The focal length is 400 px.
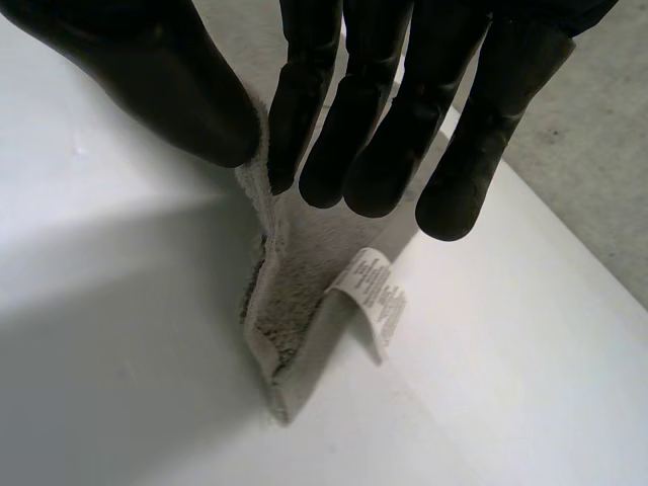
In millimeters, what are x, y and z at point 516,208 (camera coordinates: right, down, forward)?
(262, -42, 529)

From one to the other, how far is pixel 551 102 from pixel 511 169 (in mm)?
108

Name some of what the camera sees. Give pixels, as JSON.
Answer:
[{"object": "label", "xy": [375, 294]}]

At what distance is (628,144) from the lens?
0.539m

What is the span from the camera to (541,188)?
0.611 m

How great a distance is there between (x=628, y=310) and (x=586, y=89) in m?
0.307

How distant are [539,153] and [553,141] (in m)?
0.025

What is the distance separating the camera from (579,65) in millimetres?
552

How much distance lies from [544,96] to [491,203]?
8.98 inches

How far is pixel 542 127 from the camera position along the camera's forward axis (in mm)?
594

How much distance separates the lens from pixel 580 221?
591mm

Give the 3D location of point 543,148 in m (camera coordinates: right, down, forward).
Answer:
(0.337, -0.138, 0.599)

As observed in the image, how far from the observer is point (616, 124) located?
1.778 ft

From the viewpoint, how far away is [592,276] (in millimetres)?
528

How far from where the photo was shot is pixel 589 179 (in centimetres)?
57.3
